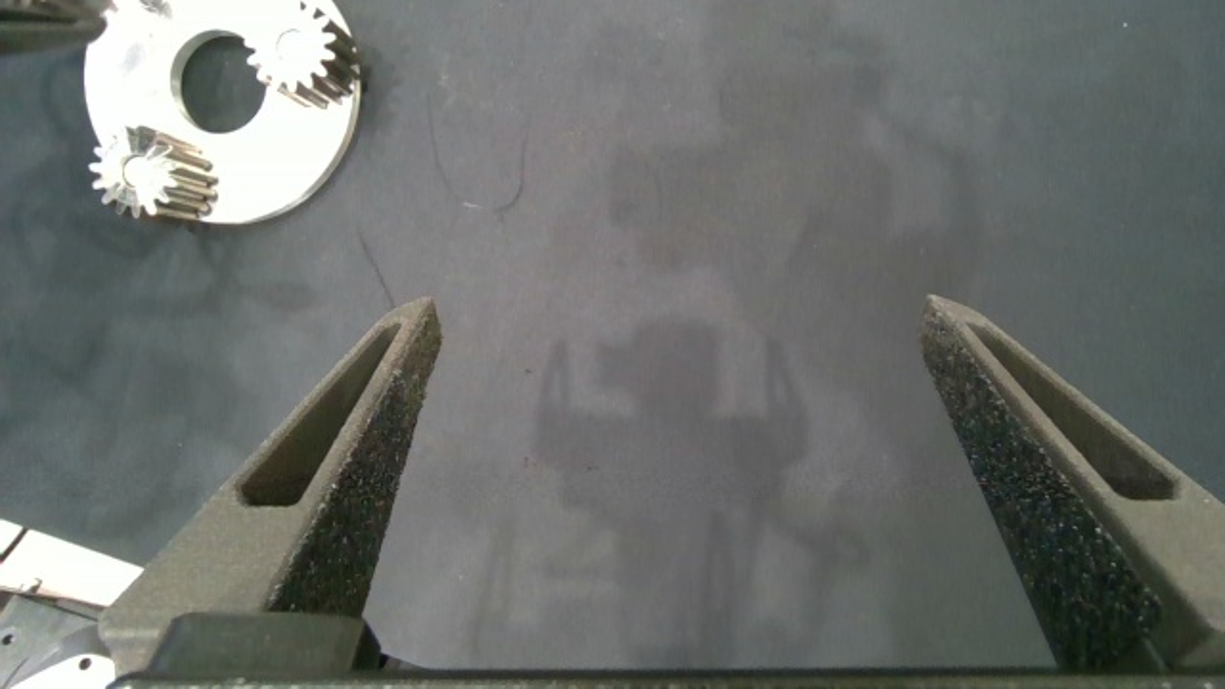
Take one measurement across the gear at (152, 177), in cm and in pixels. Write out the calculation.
Actual size ≈ 3.9 cm
Edge pixels: (151, 216), (155, 131)
Size in the image = √((155 − 151)² + (216 − 131)²) = 85 px
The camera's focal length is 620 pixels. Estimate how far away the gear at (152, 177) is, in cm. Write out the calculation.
Distance = focal length × actual size / size in the image = 620 × 3.9 / 85 = 28.4 cm
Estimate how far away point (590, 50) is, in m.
0.304
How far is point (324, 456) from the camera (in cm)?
9.0
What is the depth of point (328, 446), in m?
0.091
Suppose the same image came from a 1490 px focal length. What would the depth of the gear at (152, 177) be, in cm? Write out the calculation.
Distance = focal length × actual size / size in the image = 1490 × 3.9 / 85 = 68.4 cm
